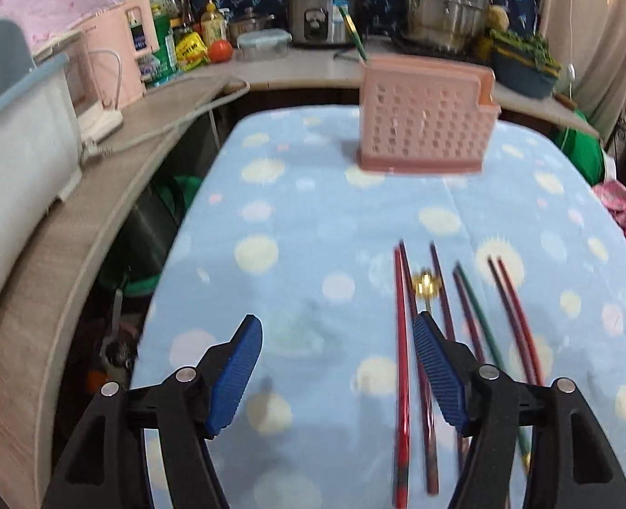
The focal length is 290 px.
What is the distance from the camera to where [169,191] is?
0.570 metres

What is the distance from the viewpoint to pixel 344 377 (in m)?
0.205

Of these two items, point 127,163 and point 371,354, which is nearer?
point 371,354

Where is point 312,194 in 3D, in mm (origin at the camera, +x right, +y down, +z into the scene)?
(-1, -71, 334)

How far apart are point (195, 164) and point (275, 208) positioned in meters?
0.439

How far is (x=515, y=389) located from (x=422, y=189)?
0.308m

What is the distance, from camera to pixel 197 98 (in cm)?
41.8

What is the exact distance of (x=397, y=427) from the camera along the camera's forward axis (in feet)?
0.578

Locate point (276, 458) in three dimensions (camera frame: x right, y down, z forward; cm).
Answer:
(-3.0, 14.9, 16.8)

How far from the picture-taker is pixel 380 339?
0.728 feet

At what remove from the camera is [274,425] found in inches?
7.24

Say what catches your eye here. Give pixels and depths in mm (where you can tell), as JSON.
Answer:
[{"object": "curved wooden counter", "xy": [81, 228]}, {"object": "small gold spoon", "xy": [426, 286], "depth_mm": 240}, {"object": "pink perforated holder", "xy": [426, 127], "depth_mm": 298}, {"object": "rice cooker", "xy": [322, 11], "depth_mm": 583}]

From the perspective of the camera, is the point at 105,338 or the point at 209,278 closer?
the point at 209,278

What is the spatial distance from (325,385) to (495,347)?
14.9 centimetres

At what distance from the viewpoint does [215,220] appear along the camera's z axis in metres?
0.318

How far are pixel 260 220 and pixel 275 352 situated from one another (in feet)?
0.495

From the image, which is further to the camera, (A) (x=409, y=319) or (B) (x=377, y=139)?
(B) (x=377, y=139)

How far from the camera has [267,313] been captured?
24.3 centimetres
